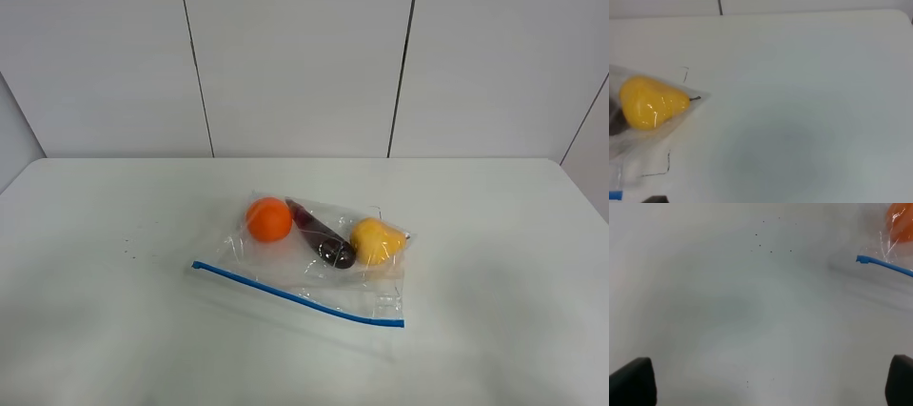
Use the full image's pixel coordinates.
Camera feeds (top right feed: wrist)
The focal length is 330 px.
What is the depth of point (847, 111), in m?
0.500
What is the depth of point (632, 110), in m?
0.466
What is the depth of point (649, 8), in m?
0.706
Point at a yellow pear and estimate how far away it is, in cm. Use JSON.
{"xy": [652, 102], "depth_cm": 46.9}
